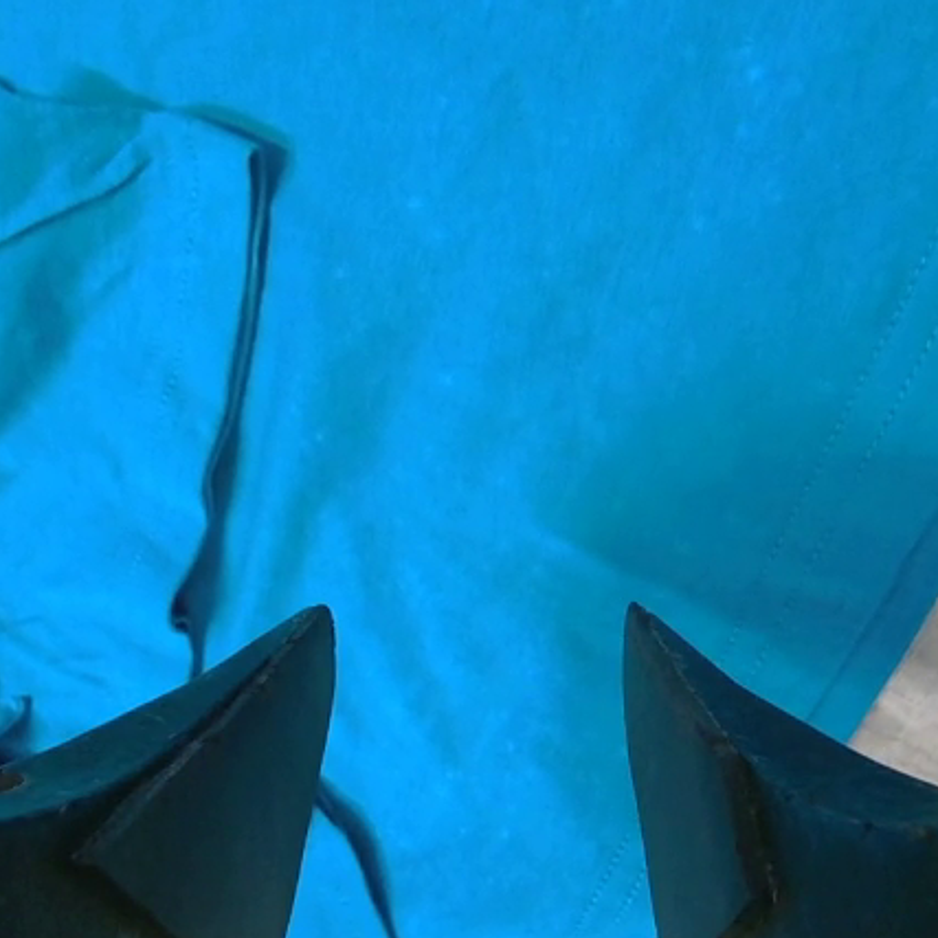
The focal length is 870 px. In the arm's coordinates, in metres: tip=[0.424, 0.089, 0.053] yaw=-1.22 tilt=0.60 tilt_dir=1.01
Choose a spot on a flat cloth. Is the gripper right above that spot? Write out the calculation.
Flat cloth: pixel (554, 288)
Going straight down, the gripper lands at: (550, 544)
Offset right in the image ≈ 0.000 m
Offset up in the image ≈ 0.052 m
Image right, in the arm's axes = (cos(yaw), sin(yaw)) = (cos(-1.22), sin(-1.22)) = (0.344, -0.939)
Image up, in the arm's axes = (-sin(yaw), cos(yaw)) = (0.939, 0.344)
Move = offset right × image right + offset up × image up = 0.000 × (0.344, -0.939) + 0.052 × (0.939, 0.344) = (0.049, 0.018) m
Target = tip + move = (0.424, 0.089) + (0.049, 0.018) = (0.473, 0.107) m
Length of the move = √(0.049² + 0.018²) = 0.052 m
Lined up (within 0.02 m)? 0.052 ≥ 0.02, so no
